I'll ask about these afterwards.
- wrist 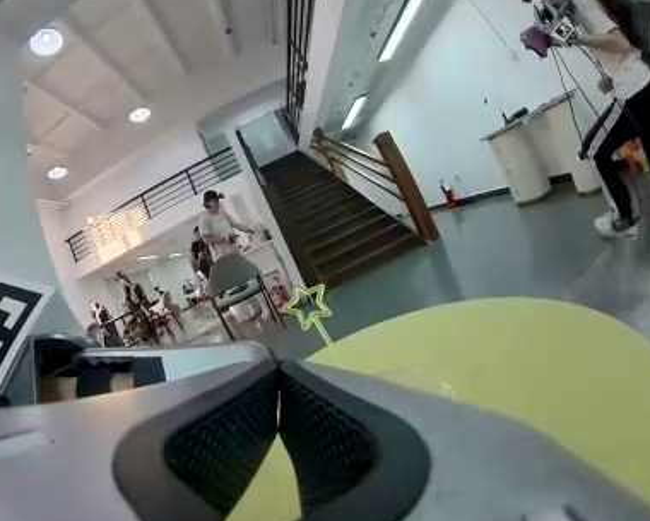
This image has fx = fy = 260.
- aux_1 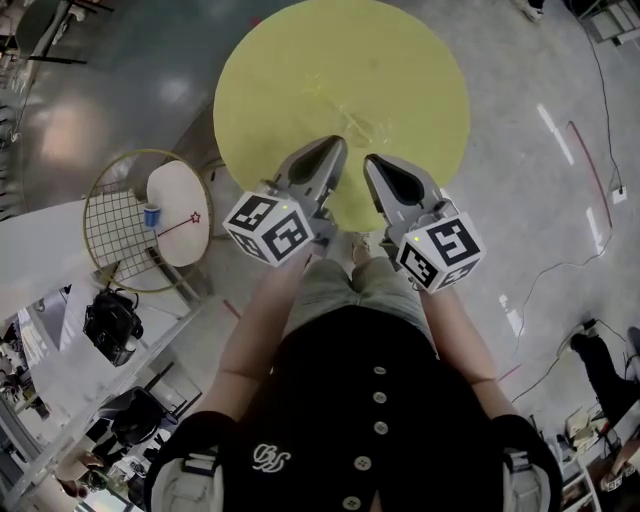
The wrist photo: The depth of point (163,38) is 3.67m.
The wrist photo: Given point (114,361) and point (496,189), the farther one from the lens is point (496,189).
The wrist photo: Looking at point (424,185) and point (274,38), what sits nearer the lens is point (424,185).
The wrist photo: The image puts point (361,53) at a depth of 2.86m.
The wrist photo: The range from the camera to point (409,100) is 3.37m.
